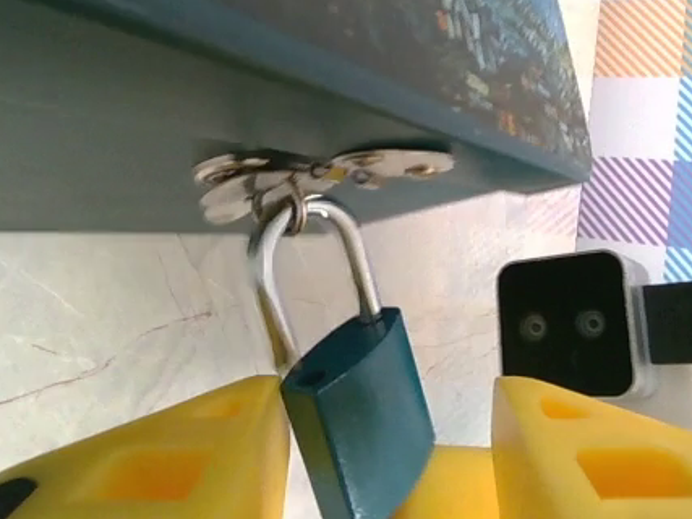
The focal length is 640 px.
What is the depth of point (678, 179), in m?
0.64
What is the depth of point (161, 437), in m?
0.07
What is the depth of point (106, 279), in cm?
16.2
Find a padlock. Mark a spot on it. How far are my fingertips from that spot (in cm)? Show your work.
Where the fingertips would meet: pixel (391, 411), depth ≈ 9.3 cm
Padlock: pixel (354, 394), depth ≈ 9.3 cm
Forward = object depth - fingertip depth = 9.3 - 9.3 = 0.0 cm
Right of the fingertips ≈ -0.5 cm
Down from the fingertips ≈ -0.3 cm
Distance = √(forward² + right² + down²) = √(0.0² + (-0.5)² + (-0.3)²) = 0.6 cm
